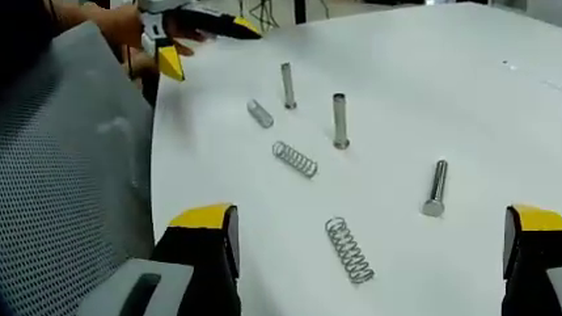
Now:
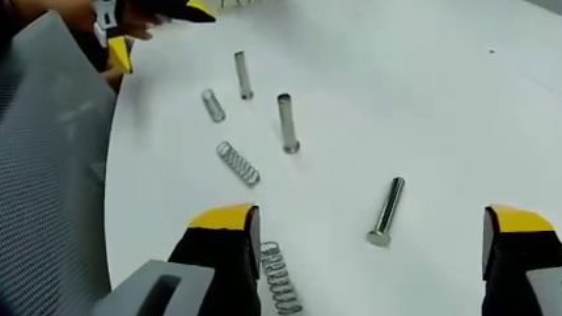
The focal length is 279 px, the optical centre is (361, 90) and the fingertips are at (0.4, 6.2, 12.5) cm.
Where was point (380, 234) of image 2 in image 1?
[436, 202]
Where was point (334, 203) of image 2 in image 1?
[388, 185]
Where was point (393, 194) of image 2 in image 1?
[439, 174]
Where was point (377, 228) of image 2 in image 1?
[432, 199]
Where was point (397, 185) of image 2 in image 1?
[441, 166]
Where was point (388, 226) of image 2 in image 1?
[440, 196]
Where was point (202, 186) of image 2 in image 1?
[260, 180]
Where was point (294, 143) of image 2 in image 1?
[344, 140]
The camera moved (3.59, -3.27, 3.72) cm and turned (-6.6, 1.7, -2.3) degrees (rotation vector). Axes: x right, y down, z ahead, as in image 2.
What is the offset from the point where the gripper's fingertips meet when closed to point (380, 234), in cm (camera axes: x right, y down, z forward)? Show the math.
Match in image 1: (436, 202)
Lens distortion: significant, but it mostly cancels in the depth
Corrected for the turn = (436, 202) rotated by (6.6, -1.7, 2.3) degrees = (421, 168)
Shift in y = 168 − 234 = -66 px
Pixels from centre = 168 − 90 = 78 px
Depth = (focal length × move down − pixels from centre × move ahead) ÷ shift = (279 × (-3.27) − 78 × 3.72) ÷ (-66) = (-912.33 − 290.16) ÷ (-66) = -1202.49 ÷ (-66) = 18.2 cm
Right of the camera ≈ 1.4 cm
Down from the camera ≈ 10.4 cm
From the fingertips = (right, down, depth) − fingertips = (1.4, 10.4, 18.2) − (0.4, 6.2, 12.5) = (1.0, 4.2, 5.7) cm
Between the fingers? no
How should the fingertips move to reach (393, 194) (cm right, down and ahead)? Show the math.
Match in image 1: (439, 174)
Lens distortion: small
Corrected for the turn = (439, 174) rotated by (6.6, -1.7, 2.3) degrees = (425, 142)
Shift in y = 142 − 194 = -52 px
Pixels from centre = 142 − 90 = 52 px
Depth = (focal length × move down − pixels from centre × move ahead) ÷ shift = (279 × (-3.27) − 52 × 3.72) ÷ (-52) = (-912.33 − 193.44) ÷ (-52) = -1105.77 ÷ (-52) = 21.3 cm
Right of the camera ≈ 2.6 cm
Down from the camera ≈ 8.4 cm
From the fingertips = (right, down, depth) − fingertips = (2.6, 8.4, 21.3) − (0.4, 6.2, 12.5) = (2.2, 2.2, 8.8) cm
Between the fingers? no
